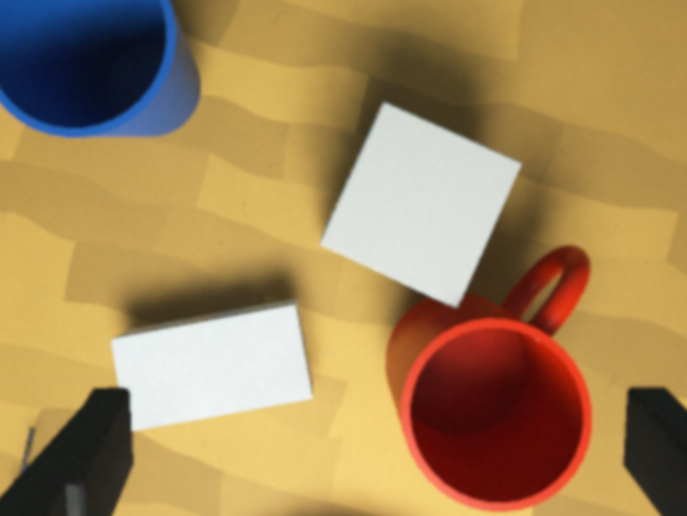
Q: How much lateral travel brings the tool tip in line with the cup at x=86, y=45 (inches)? Format: JSON Count right as positive.
A: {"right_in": -4.2}
Q: What is the lateral distance, with direction, from the gripper tips to the mug at x=494, y=390 (inches)? Format: JSON Use signs: + is right.
A: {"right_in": 2.9}
Q: What offset, measured in the gripper's frame, separates the fingertips from the bolt (inches)? Format: JSON Count right and down and forward as positive.
A: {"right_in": -5.4, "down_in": 5.0, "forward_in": 8.3}
Q: In gripper-forward terms, how far away is the block at x=215, y=364 from the tips (inches)? Format: JSON
A: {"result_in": 7.7}
Q: How far sideways must you move the gripper to be aligned with the block at x=419, y=203 (inches)? Format: JSON Positive means right.
A: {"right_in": 1.2}
Q: Does the end effector need a leftward or rightward shift to align with the block at x=215, y=364? Format: JSON
A: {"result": "left"}
Q: Find the depth of the mug at x=494, y=390. Answer in inches. Format: JSON
A: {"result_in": 13.2}
Q: Measured only along the gripper's pointing direction, how far away from the fingertips is the block at x=419, y=203 (inches)? Format: JSON
A: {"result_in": 6.4}
